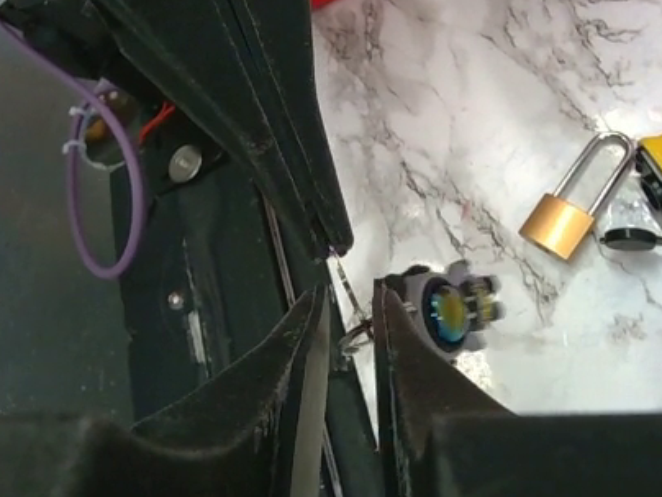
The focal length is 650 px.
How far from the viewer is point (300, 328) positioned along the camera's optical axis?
12.0 cm

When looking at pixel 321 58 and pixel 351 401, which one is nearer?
pixel 351 401

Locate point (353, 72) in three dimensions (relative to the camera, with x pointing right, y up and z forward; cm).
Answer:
(1.5, 11.8, 43.0)

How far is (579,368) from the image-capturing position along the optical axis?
30.3 centimetres

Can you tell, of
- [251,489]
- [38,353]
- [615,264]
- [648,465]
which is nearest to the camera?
[648,465]

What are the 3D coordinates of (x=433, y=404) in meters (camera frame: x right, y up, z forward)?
(0.013, -0.020, 0.083)

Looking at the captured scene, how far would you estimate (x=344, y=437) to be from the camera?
1.172ft

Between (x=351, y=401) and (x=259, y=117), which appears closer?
(x=259, y=117)

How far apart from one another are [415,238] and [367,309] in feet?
0.160

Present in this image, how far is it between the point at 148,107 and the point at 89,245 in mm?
115

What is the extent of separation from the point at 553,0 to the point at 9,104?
51.6 centimetres

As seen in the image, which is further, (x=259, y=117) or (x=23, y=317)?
(x=23, y=317)

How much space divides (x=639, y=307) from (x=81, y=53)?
1.204ft

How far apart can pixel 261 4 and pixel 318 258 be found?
0.061 meters

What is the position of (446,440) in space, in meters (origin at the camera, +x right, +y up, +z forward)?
(0.007, -0.012, 0.039)

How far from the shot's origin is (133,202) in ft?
1.494

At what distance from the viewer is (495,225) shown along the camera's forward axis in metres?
0.346

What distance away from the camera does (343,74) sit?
0.434 metres

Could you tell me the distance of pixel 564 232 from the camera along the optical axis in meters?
0.311

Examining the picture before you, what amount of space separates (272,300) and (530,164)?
0.176 metres

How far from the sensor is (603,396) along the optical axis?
294 millimetres

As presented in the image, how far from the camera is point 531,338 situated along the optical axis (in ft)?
1.045

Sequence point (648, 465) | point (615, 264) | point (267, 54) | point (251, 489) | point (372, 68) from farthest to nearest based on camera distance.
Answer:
point (372, 68) > point (615, 264) > point (267, 54) > point (251, 489) > point (648, 465)
